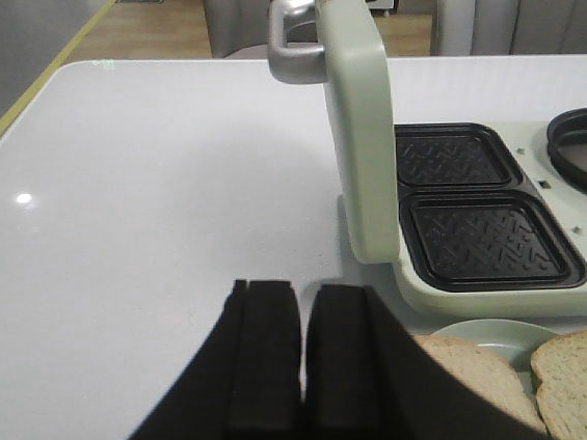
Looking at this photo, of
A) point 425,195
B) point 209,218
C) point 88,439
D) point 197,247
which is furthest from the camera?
point 209,218

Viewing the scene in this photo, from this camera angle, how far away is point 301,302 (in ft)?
1.487

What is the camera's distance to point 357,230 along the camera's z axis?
1.110 feet

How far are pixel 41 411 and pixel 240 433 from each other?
366 mm

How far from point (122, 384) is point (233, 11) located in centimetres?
138.3

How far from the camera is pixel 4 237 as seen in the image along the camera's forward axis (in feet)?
1.711

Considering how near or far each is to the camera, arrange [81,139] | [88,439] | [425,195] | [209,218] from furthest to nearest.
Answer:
[81,139]
[209,218]
[425,195]
[88,439]

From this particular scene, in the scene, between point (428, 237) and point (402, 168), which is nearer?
point (428, 237)

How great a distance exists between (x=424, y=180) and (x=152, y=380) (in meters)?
0.301

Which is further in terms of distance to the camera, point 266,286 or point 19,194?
point 19,194

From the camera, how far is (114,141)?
2.158 ft

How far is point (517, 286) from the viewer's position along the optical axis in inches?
15.15

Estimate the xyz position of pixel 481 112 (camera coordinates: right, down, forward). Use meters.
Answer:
(0.263, -0.151, 0.705)

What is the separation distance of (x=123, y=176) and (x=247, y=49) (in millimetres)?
1156

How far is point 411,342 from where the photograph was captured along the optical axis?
90 millimetres

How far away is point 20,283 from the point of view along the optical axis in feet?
1.554

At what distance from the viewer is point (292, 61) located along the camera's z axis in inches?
12.53

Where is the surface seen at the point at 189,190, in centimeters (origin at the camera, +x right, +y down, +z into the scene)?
(-11.7, -3.4, 57.9)

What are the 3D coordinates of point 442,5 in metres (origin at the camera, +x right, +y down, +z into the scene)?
(0.346, -0.499, 1.167)

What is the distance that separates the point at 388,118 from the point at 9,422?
1.097 feet

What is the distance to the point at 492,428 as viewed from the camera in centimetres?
6.9

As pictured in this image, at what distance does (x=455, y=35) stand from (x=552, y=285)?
0.991 m
